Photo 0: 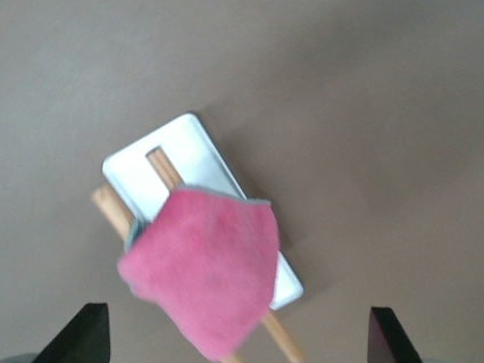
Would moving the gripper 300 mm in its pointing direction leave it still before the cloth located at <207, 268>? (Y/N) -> N
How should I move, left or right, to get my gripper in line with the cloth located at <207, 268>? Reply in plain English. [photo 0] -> The cloth located at <207, 268> lies to the gripper's left.
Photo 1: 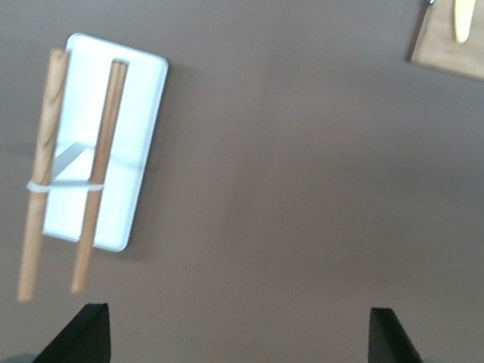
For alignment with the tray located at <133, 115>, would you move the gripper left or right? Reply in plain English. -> To grasp the tray located at <133, 115>, the jaws have to slide left.
